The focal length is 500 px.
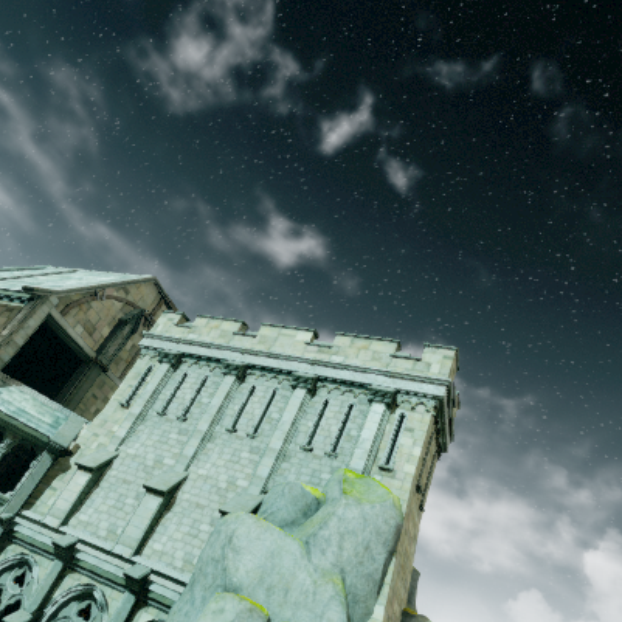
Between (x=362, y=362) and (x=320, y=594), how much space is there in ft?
29.3

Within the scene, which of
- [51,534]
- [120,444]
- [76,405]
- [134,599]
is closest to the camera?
[134,599]

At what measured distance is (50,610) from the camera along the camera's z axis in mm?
14636

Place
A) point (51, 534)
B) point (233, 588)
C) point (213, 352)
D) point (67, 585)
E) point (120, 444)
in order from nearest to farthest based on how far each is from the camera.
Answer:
point (233, 588), point (67, 585), point (51, 534), point (120, 444), point (213, 352)

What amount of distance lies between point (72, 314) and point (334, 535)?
17603mm

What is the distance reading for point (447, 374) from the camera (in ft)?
57.7

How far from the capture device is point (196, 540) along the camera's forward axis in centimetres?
1515

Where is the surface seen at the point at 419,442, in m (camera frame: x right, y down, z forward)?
(3.61, 4.46, 16.15)

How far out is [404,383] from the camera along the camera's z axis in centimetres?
1770

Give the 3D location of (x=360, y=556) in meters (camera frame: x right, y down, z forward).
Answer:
(1.38, 6.83, 12.99)

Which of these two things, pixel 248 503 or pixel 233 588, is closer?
pixel 233 588

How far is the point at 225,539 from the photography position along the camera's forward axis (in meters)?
13.1

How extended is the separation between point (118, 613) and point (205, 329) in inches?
471

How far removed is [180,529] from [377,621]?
23.0 ft

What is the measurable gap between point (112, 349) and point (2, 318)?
209 inches

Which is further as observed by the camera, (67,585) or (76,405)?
(76,405)

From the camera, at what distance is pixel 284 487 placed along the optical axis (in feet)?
48.5

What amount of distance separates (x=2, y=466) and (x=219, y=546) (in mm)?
22661

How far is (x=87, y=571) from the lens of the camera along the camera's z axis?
15080 millimetres

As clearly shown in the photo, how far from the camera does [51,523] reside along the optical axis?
1646 cm

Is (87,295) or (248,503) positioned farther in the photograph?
(87,295)

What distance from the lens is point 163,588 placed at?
1401cm

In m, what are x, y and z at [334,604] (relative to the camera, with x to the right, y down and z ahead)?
(0.59, 7.49, 11.75)
